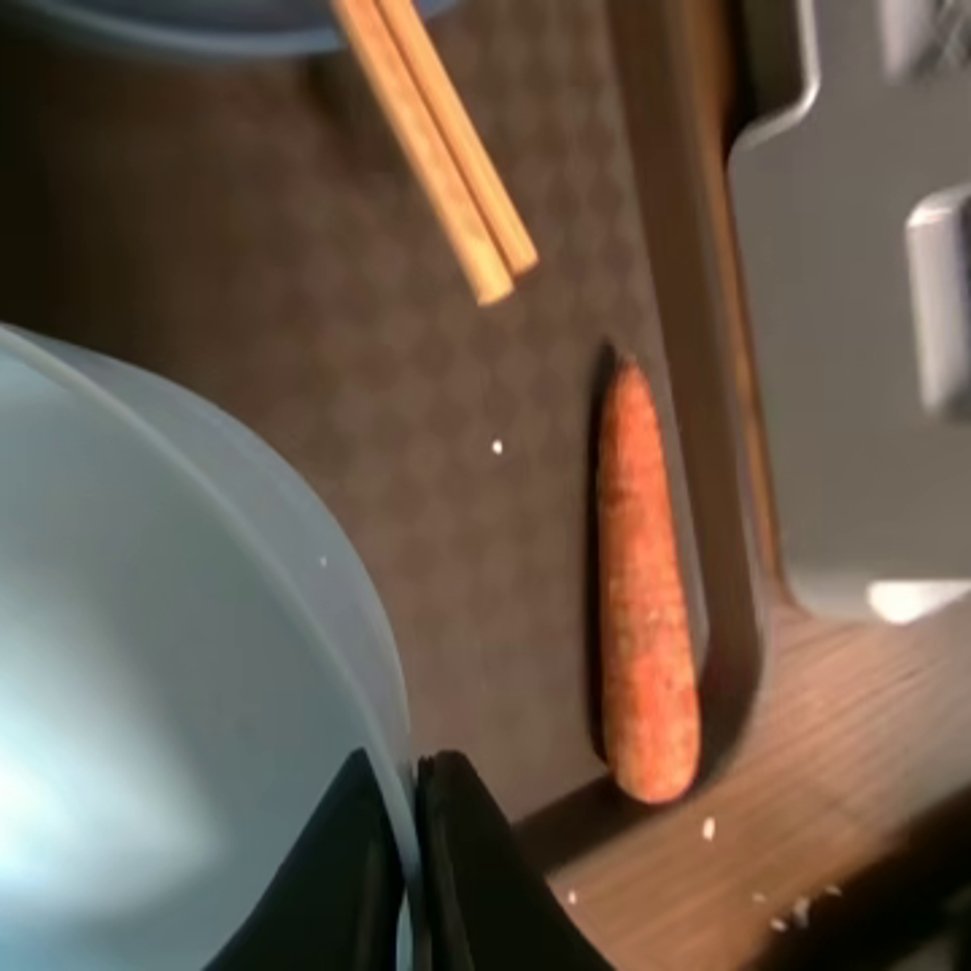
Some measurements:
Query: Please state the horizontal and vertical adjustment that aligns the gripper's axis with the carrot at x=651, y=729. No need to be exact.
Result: right 0.07 m / down 0.10 m
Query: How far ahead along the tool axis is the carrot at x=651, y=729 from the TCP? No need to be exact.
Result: around 0.12 m
